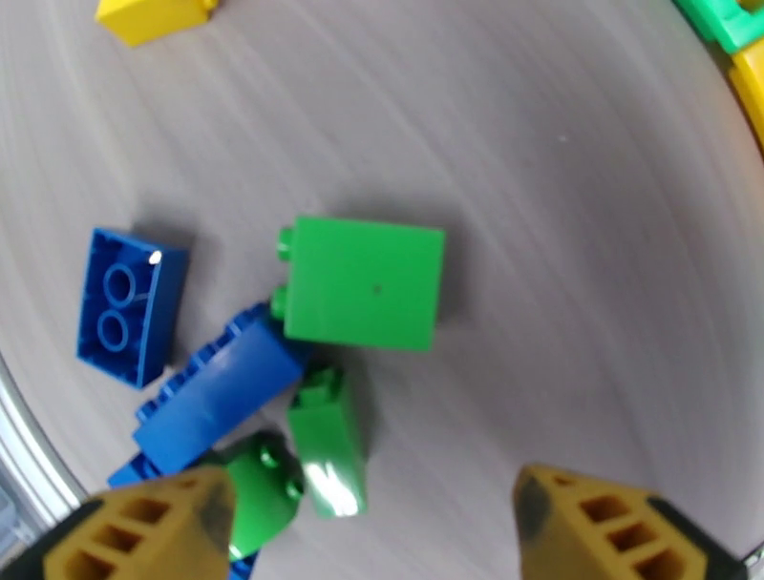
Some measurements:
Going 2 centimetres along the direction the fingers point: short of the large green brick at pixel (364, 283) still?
yes

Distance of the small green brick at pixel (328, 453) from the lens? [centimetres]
10.7 centimetres

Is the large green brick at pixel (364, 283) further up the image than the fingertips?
yes

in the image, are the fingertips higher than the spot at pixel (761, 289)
no

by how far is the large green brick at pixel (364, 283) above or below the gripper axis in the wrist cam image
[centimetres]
4.0 centimetres up

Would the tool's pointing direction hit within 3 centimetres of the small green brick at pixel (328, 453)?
yes

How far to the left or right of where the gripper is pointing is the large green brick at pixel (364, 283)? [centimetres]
0.6 centimetres left

